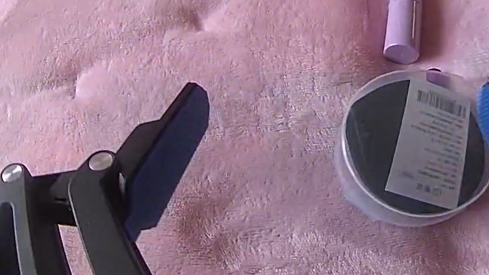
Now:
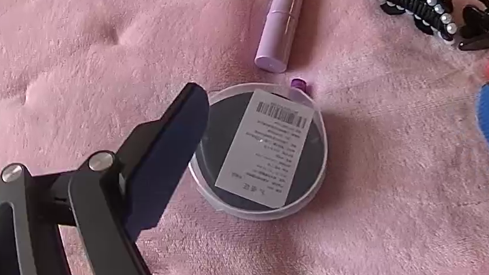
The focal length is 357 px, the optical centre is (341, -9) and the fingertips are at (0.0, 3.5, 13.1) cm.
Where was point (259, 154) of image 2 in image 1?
[428, 149]
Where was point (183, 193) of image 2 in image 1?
[319, 204]
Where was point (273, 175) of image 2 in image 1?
[444, 171]
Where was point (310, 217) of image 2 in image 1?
[469, 217]
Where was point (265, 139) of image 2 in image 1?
[431, 131]
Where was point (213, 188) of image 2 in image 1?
[378, 192]
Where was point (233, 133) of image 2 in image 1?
[397, 126]
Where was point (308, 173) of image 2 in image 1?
[476, 166]
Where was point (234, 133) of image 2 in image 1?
[399, 126]
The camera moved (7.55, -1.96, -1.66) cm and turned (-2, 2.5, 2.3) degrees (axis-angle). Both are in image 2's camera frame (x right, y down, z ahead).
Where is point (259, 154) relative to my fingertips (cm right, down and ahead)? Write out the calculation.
Same point in image 1: (428, 149)
Lens distortion: too large to triangulate
Depth ≈ 16.3 cm
Right of the camera ≈ -4.1 cm
Down from the camera ≈ 8.3 cm
Offset = (right, down, depth) - fingertips = (-4.1, 8.3, 16.3) - (0.0, 3.5, 13.1) = (-4.1, 4.8, 3.2) cm
Between the fingers? no
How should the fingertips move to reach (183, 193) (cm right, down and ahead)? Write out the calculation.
Same point in image 1: (319, 204)
Lens distortion: too large to triangulate
Depth ≈ 15.8 cm
Right of the camera ≈ -8.7 cm
Down from the camera ≈ 11.1 cm
Offset = (right, down, depth) - fingertips = (-8.7, 11.1, 15.8) - (0.0, 3.5, 13.1) = (-8.7, 7.6, 2.7) cm
Between the fingers? no
